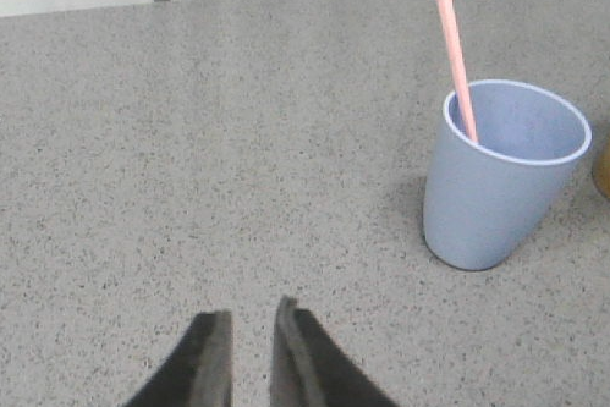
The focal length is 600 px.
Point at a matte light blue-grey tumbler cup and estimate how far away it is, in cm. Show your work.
Position in the image: (490, 191)
Opposite edges: (433, 252), (540, 88)
Span in the image = √((540 − 433)² + (252 − 88)²) = 196 px
Actual span ≈ 11.7 cm
Distance = focal length × actual span / span in the image = 600 × 11.7 / 196 = 35.8 cm
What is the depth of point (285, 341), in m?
0.102
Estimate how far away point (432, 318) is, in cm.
36.6
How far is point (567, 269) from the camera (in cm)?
39.6
